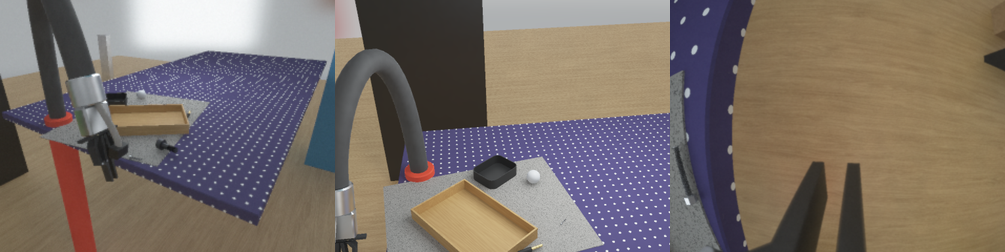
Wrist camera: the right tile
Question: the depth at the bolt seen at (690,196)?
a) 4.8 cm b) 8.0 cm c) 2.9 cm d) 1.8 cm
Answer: b

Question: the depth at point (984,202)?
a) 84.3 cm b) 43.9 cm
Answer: a

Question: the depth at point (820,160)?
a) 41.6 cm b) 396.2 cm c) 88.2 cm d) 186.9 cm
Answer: c

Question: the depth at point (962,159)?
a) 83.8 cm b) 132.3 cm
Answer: a

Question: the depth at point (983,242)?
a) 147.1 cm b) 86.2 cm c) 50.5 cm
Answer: b

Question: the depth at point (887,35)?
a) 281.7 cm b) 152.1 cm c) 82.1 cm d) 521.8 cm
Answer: c

